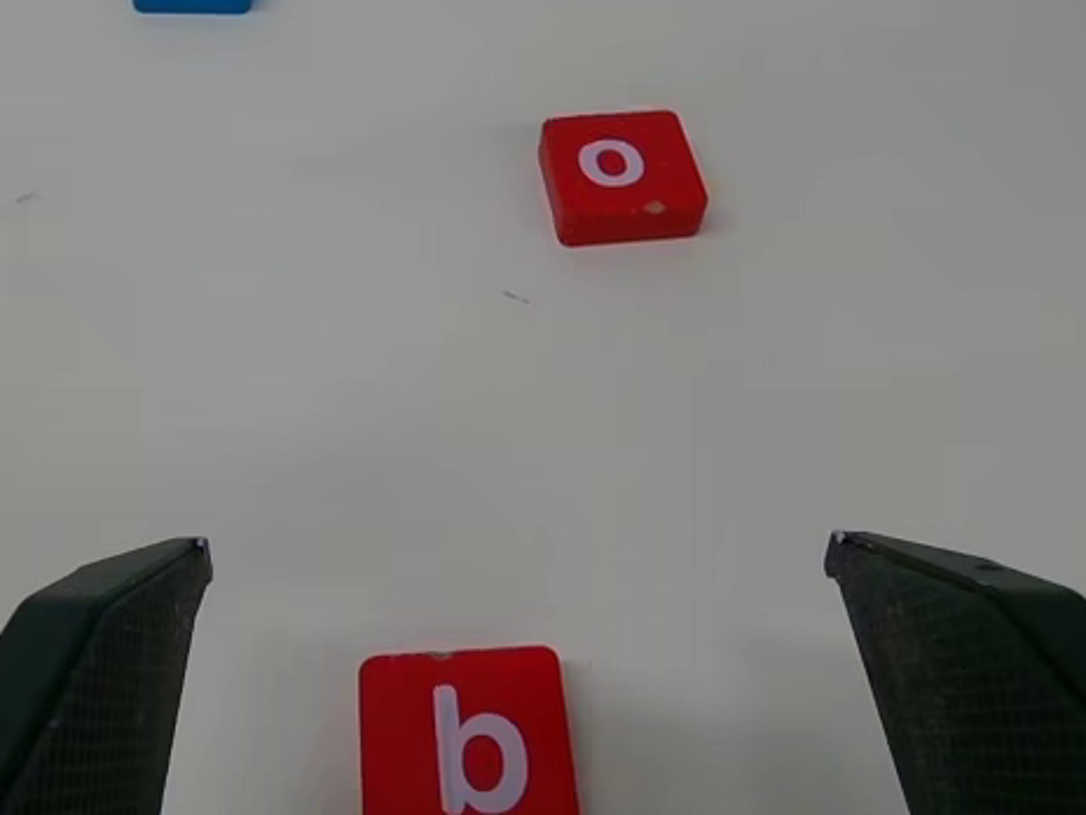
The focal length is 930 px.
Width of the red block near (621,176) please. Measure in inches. about 1.3 inches
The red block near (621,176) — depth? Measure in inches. about 7.5 inches
